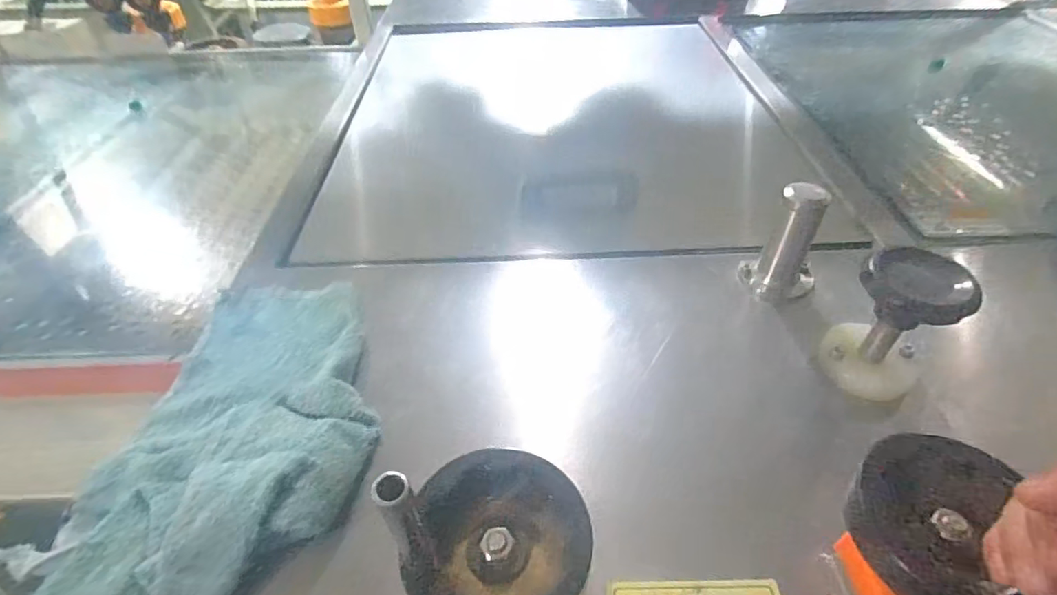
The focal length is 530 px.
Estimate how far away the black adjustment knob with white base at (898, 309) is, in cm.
43.2
